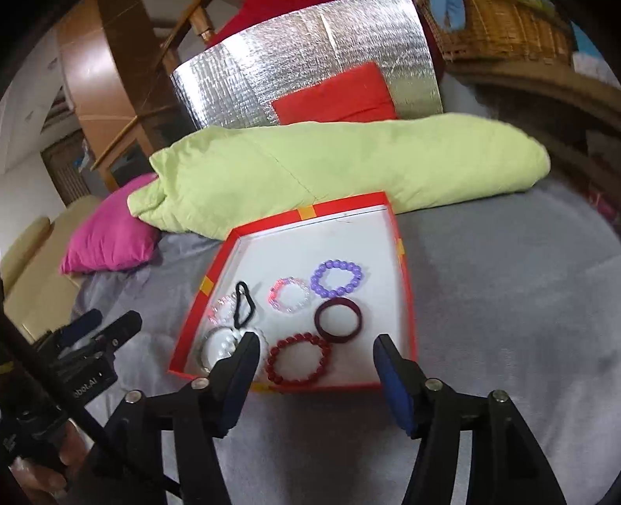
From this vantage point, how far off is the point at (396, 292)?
The camera is 22.8 cm from the point at (396, 292).
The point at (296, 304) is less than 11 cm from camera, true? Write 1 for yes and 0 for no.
0
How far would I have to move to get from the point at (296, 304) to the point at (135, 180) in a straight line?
roughly 72.8 cm
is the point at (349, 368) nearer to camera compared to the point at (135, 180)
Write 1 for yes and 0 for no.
1
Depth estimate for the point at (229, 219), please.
Maybe 41.2 cm.
